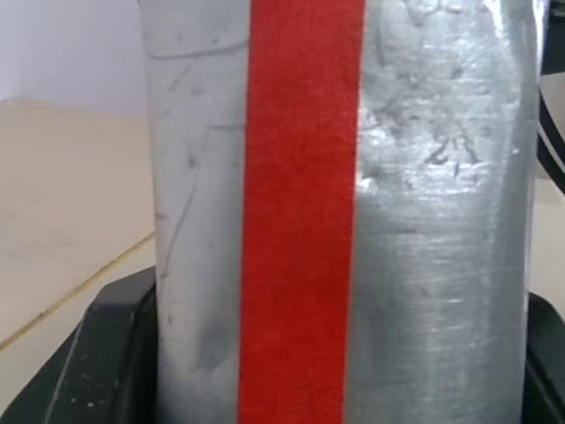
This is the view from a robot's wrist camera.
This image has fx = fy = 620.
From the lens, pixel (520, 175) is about 6 centimeters away.
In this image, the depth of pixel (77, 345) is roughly 7 centimeters.
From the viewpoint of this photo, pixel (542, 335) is 7 centimeters away.
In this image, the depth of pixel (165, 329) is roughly 6 centimeters.
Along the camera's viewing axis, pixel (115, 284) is 7 centimeters out.
